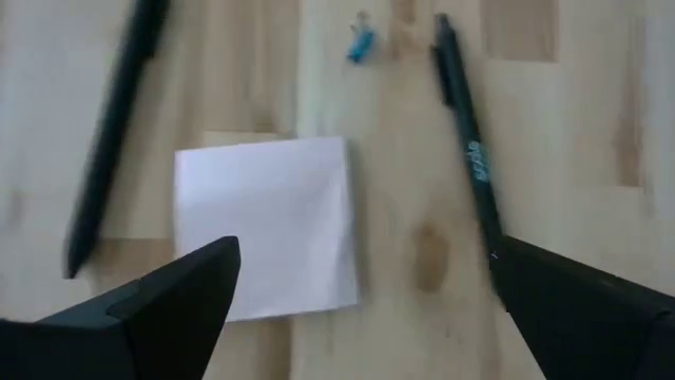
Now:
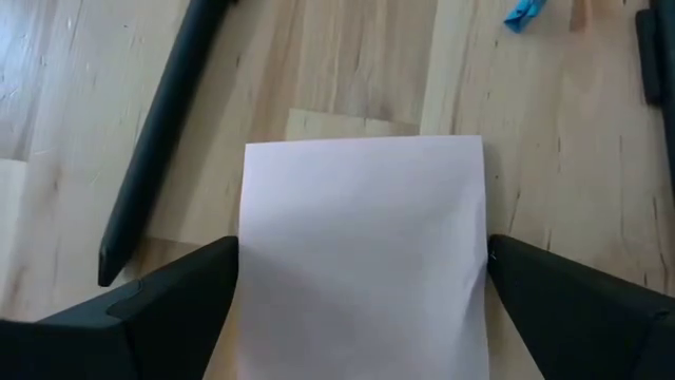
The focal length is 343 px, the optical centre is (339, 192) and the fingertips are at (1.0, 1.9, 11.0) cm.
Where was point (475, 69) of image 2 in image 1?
[330, 90]
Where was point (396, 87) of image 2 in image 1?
[277, 107]
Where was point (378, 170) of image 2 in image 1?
[270, 166]
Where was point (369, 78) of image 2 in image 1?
[258, 103]
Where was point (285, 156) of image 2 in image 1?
[206, 160]
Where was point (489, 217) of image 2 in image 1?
[354, 190]
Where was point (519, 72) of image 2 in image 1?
[360, 89]
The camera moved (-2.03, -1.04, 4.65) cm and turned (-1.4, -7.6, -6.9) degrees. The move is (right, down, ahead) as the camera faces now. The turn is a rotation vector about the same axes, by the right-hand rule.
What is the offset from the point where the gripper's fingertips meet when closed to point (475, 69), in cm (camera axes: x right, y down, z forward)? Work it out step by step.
Match in image 1: (330, 90)
Lens distortion: small
Without the rotation = (330, 90) rotated by (1.4, 7.6, 6.9) degrees = (389, 82)
Parallax in x = 389 − 475 = -86 px
Pixels from centre = 389 − 339 = 50 px
Depth = (focal length × move right − pixels from centre × move ahead) / parallax = (343 × (-2.03) − 50 × 4.65) / (-86) = (-696.29 − 232.5) / (-86) = -928.79 / (-86) = 10.8 cm
Right of the camera = (x − centre x) × depth / focal length = (475 − 339) × 10.8 / 343 = 4.3 cm
Down from the camera = (y − centre y) × depth / focal length = (69 − 192) × 10.8 / 343 = -3.9 cm
Offset = (right, down, depth) − fingertips = (4.3, -3.9, 10.8) − (1.0, 1.9, 11.0) = (3.3, -5.8, -0.2) cm
Between the fingers? no
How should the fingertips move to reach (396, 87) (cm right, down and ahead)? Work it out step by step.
Match in image 1: (277, 107)
Lens distortion: small
Without the rotation = (277, 107) rotated by (1.4, 7.6, 6.9) degrees = (334, 95)
Parallax in x = 334 − 396 = -62 px
Pixels from centre = 334 − 339 = -5 px
Depth = (focal length × move right − pixels from centre × move ahead) / parallax = (343 × (-2.03) − (-5) × 4.65) / (-62) = (-696.29 − (-23.25)) / (-62) = -673.04 / (-62) = 10.9 cm
Right of the camera = (x − centre x) × depth / focal length = (396 − 339) × 10.9 / 343 = 1.8 cm
Down from the camera = (y − centre y) × depth / focal length = (87 − 192) × 10.9 / 343 = -3.3 cm
Offset = (right, down, depth) − fingertips = (1.8, -3.3, 10.9) − (1.0, 1.9, 11.0) = (0.8, -5.2, -0.1) cm
Between the fingers? no
